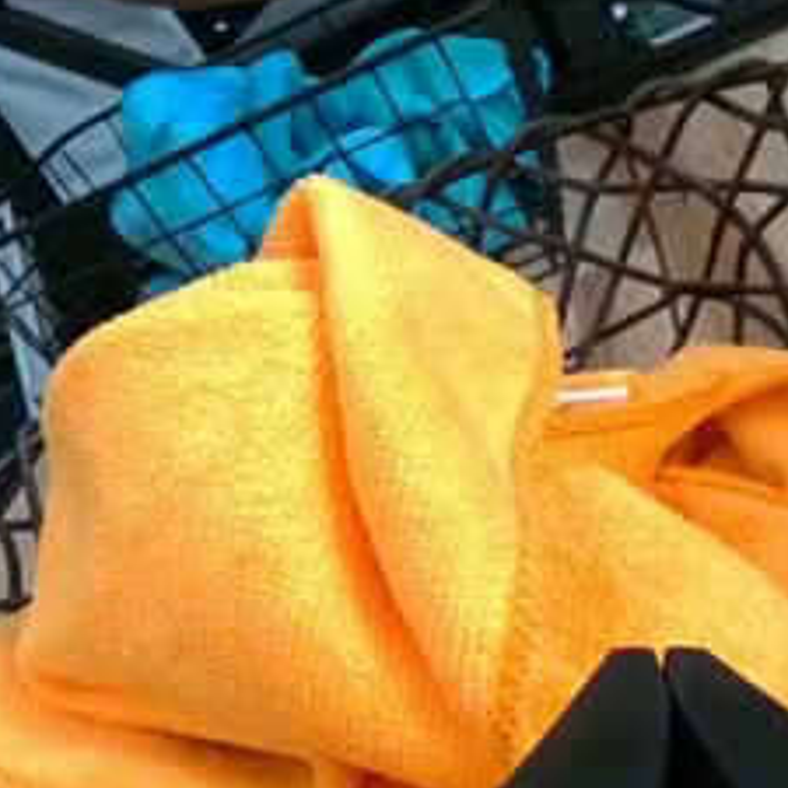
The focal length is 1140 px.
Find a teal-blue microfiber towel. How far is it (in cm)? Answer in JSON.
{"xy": [422, 110], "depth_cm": 58.0}
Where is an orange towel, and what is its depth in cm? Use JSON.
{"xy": [358, 548], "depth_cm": 15.7}
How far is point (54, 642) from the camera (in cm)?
16.6
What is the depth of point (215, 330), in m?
0.171
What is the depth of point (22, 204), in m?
0.731
